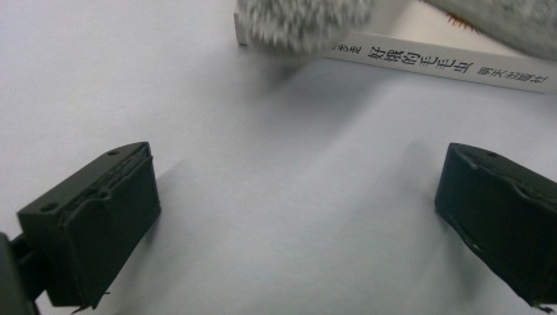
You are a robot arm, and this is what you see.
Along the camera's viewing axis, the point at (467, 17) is 12 cm out.
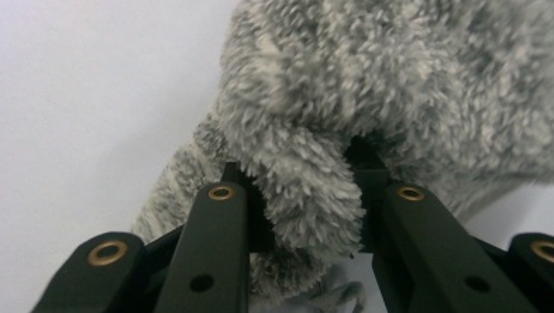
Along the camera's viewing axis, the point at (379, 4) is 8 cm out.
